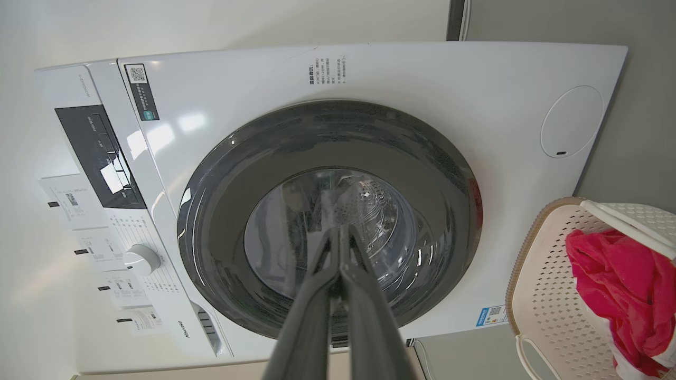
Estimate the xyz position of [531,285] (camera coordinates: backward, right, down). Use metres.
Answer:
(-0.441, 0.340, 0.134)

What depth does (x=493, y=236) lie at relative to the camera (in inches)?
18.56

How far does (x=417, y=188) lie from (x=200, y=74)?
33.5cm

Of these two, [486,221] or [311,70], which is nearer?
[311,70]

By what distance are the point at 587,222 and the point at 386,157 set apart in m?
0.329

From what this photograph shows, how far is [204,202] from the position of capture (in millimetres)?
368

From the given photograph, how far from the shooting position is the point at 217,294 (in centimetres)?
45.0

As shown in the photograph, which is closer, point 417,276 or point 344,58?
point 344,58

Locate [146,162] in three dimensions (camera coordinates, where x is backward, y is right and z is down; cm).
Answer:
(-37.7, -28.0, -6.9)

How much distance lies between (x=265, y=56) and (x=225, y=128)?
108 mm

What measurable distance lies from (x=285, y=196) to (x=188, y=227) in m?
0.151

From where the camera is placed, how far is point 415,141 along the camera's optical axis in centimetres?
35.3

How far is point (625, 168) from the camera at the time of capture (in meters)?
0.394

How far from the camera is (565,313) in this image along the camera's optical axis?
45.6 centimetres

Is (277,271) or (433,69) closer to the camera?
(433,69)

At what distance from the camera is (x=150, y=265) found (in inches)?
17.64

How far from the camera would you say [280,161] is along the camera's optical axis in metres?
0.347

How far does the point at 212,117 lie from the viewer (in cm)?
34.9

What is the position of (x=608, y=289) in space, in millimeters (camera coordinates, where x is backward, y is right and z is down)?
(-331, 369, 110)

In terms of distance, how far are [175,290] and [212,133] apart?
12.80 inches

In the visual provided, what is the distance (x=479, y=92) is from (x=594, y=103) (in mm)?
216
